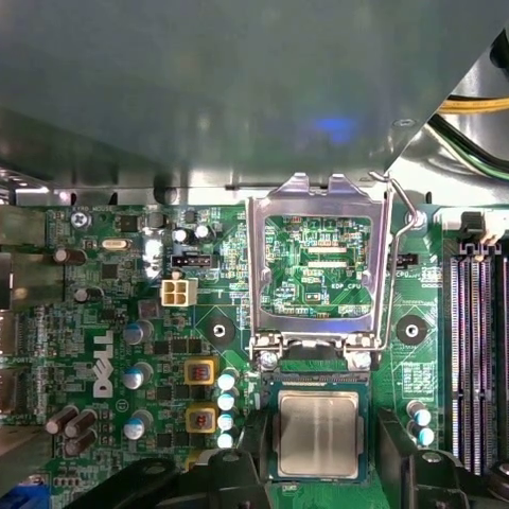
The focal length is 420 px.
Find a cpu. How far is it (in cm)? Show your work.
Location: (320, 424)
Endpoints: (319, 390), (319, 478)
Span in the image = 478 - 390 = 88 px
Actual span: about 3.4 cm
Distance = focal length * actual span / span in the image = 420 * 3.4 / 88 = 16.2 cm
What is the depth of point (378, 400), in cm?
16.0
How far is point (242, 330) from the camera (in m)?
0.165
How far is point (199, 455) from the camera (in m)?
0.147
